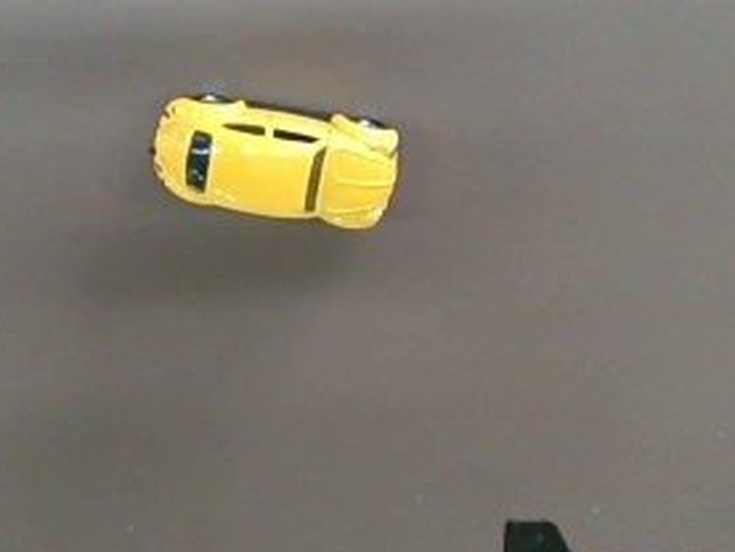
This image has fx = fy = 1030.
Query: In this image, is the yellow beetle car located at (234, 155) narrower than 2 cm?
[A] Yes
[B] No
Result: B
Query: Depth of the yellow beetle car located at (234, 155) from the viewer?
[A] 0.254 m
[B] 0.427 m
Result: B
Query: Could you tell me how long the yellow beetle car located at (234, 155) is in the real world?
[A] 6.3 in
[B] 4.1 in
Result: B
